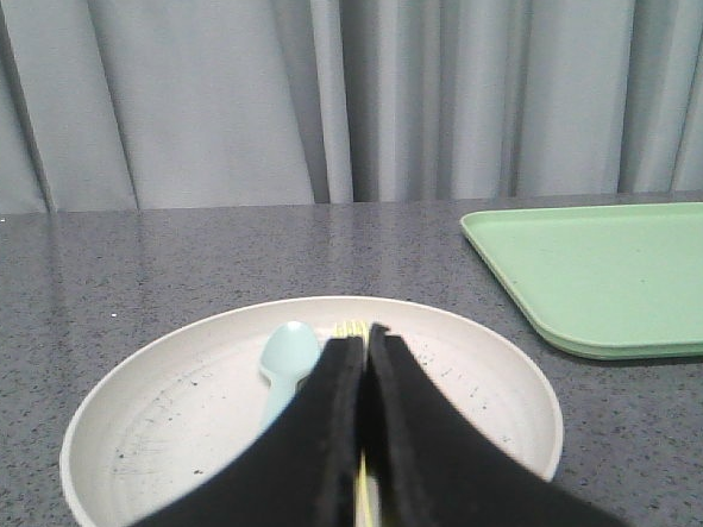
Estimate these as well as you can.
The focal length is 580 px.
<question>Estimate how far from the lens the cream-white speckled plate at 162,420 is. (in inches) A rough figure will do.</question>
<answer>11 inches.</answer>
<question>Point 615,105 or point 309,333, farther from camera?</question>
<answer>Point 615,105.</answer>
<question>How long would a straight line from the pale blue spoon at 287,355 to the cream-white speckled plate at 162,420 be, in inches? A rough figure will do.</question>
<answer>3 inches.</answer>
